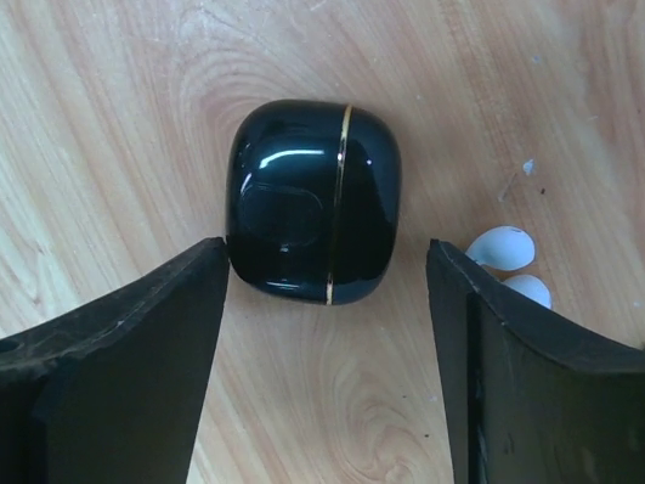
The depth at the white earbud @ (502, 249) is 14.0 cm.
The along-axis distance from the fingertips to the glossy black pebble-shaped charging case @ (316, 155) works out to 0.7 cm.
Relative to the end effector, the white earbud @ (502, 249) falls on the right.
